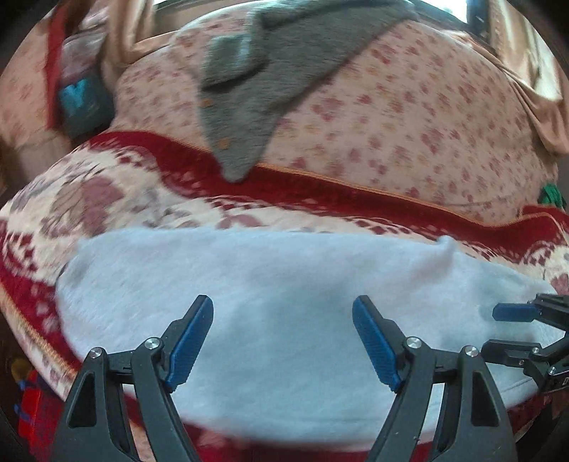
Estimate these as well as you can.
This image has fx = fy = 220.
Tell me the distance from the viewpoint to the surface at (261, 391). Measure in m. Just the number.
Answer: 0.13
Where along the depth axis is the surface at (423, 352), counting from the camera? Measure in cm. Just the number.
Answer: 6
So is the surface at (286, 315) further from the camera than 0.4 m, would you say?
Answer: no
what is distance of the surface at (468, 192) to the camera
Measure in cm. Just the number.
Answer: 39
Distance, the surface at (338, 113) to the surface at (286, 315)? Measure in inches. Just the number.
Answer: 17
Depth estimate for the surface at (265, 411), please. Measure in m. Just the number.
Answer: 0.12
